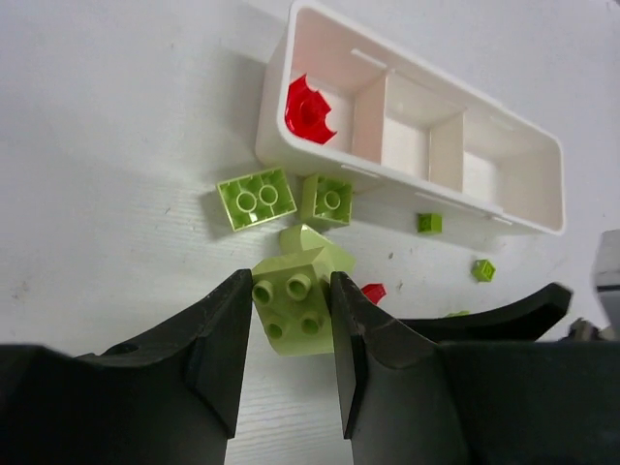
Who's closer to the camera, the spot at (x=204, y=99) or the spot at (x=446, y=210)? spot at (x=204, y=99)
For this image, determine the depth of the spot at (x=480, y=248). I need it in centimeters. 38.1
Roughly how much farther back than the spot at (x=24, y=95) is the spot at (x=473, y=302), in centimeters? 16.1
How far away does the spot at (x=429, y=59) sit from the point where this was shot, in centimeters? 37.7
Let me know the depth of the spot at (x=552, y=199). I need it in centimeters. 36.0
